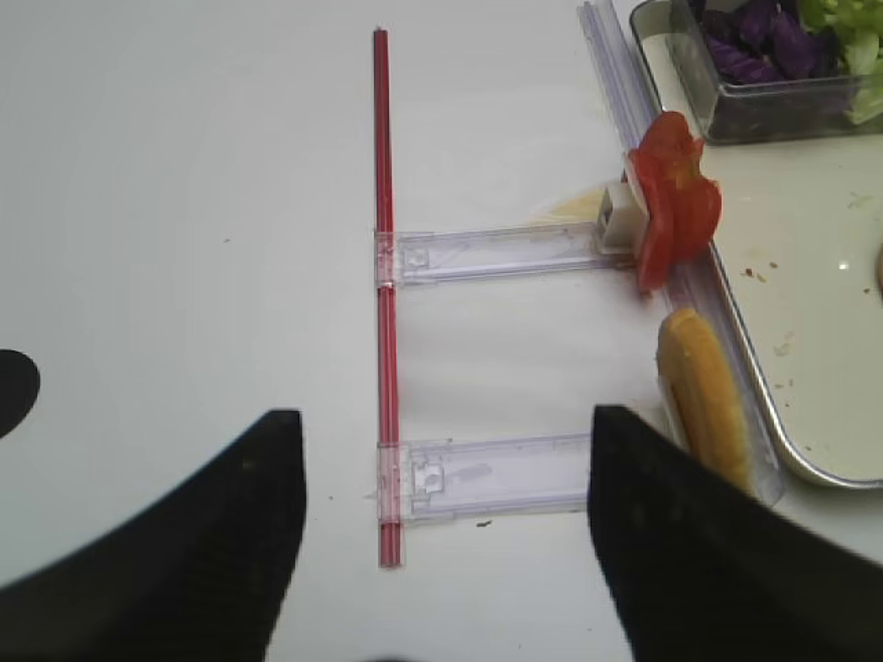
Say how far the tool tip is from the thin red tomato slices.
A) 112 cm
B) 56 cm
C) 28 cm
C
